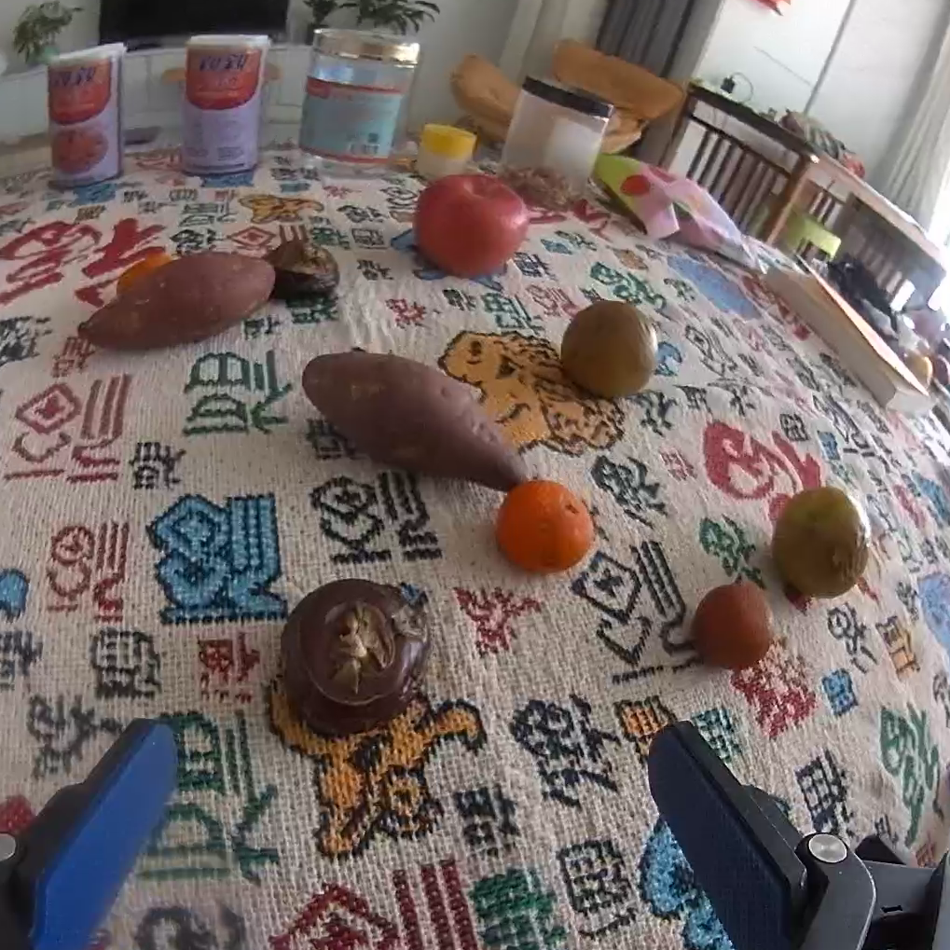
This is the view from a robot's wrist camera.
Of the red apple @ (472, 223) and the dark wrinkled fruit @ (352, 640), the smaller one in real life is the dark wrinkled fruit.
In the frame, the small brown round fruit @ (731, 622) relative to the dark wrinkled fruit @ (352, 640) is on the right.
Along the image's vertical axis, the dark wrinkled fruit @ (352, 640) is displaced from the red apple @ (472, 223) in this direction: down.
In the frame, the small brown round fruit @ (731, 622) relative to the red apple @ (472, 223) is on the right.
